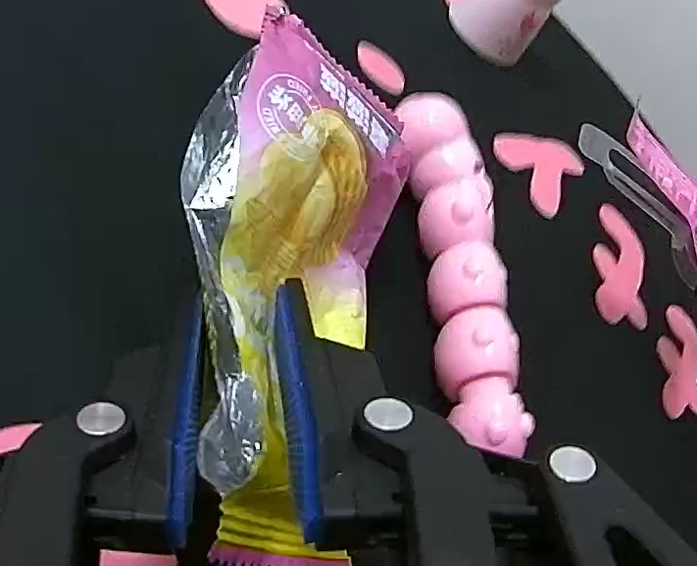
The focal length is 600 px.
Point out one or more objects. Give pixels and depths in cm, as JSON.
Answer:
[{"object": "pink beaded toy", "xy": [468, 280], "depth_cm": 19.2}]

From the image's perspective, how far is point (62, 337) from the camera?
14.2 cm

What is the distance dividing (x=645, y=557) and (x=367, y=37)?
0.878 ft

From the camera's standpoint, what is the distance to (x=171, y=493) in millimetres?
71

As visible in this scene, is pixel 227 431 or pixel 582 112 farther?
pixel 582 112

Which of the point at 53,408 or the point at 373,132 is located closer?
the point at 53,408

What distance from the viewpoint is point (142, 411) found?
0.08 m

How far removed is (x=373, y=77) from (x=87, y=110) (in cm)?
13.6

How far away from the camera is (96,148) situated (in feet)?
0.56

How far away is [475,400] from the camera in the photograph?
17.5 centimetres

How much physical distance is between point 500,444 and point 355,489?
10.6cm

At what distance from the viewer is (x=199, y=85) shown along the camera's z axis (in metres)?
0.21

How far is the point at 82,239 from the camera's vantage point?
0.16 m

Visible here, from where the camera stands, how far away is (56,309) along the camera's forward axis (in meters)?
0.14

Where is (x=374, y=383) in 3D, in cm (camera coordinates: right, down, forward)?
(0.4, 1.6, 9.3)

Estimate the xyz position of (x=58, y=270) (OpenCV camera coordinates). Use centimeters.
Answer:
(-7.7, -0.1, 14.9)

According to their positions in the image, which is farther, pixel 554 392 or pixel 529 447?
pixel 554 392

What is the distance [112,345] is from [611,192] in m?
0.29
